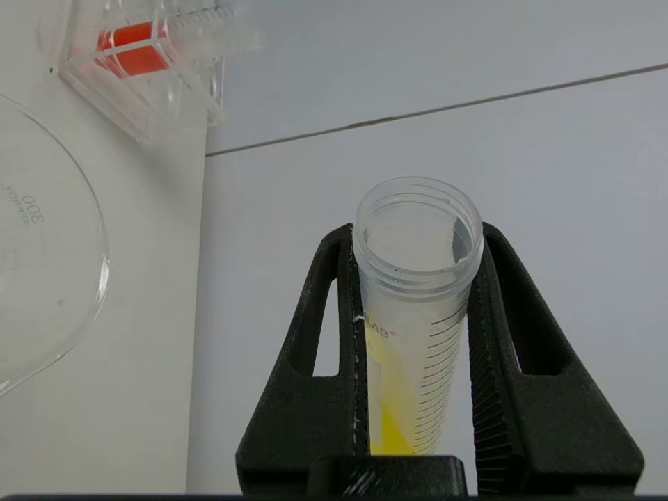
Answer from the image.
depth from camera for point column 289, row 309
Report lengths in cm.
40.6 cm
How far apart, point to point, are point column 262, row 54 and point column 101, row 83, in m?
0.235 m
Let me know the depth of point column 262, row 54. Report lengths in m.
0.515 m
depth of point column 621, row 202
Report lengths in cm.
35.8 cm
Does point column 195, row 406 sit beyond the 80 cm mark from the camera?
no
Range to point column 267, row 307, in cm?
41.3 cm
